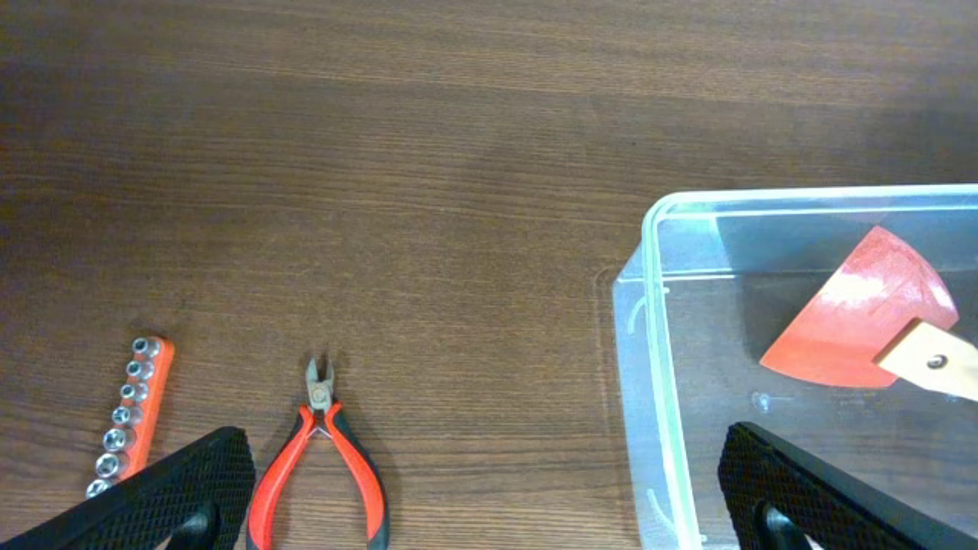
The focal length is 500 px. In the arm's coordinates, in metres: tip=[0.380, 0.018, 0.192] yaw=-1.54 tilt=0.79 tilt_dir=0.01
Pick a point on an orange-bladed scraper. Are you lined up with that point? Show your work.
Orange-bladed scraper: at (884, 292)
Going straight down, the gripper lands at: (480, 450)
Gap right in the picture ≈ 0.223 m
Gap up in the picture ≈ 0.084 m
Picture right, in the arm's axes = (cos(yaw), sin(yaw)) = (cos(-1.54), sin(-1.54)) = (0.031, -1.000)
Picture up, in the arm's axes = (-sin(yaw), cos(yaw)) = (1.000, 0.031)
Move = gap right · picture right + gap up · picture up = 0.223 · (0.031, -1.000) + 0.084 · (1.000, 0.031) = (0.091, -0.220) m
Goal = tip + move = (0.380, 0.018) + (0.091, -0.220) = (0.471, -0.202) m
Length of the move = √(0.091² + (-0.220)²) = 0.238 m
Lined up (within 0.02 m)? 0.238 ≥ 0.02, so no
